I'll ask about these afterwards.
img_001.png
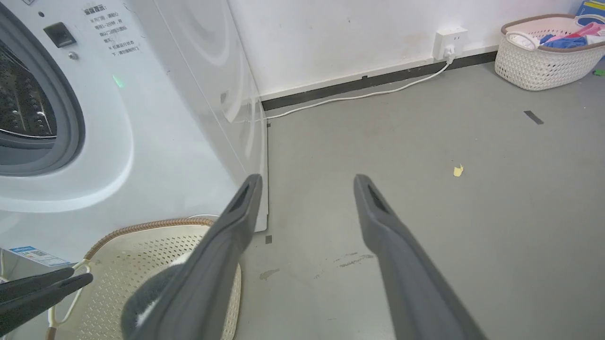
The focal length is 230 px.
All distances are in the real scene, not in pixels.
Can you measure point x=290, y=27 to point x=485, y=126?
656mm
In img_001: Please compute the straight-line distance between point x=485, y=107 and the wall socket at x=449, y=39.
261mm
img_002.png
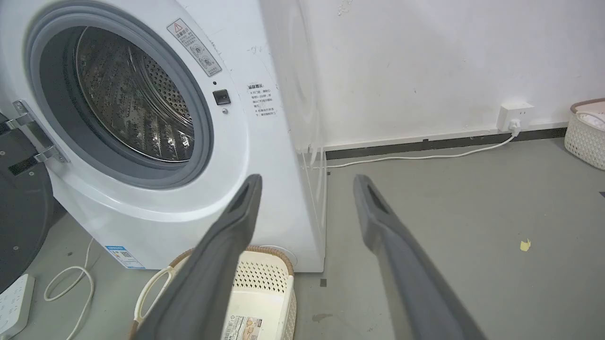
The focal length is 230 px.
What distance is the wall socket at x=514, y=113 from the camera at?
780mm
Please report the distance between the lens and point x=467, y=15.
665mm
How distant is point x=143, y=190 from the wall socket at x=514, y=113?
1150mm
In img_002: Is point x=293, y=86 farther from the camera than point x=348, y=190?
Nope
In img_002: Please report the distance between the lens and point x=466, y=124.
846mm
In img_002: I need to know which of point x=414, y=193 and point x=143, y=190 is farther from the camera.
Point x=414, y=193
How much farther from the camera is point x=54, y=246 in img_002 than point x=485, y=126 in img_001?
201mm
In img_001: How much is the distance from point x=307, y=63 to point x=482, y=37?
640mm
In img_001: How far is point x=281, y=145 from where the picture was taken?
789mm
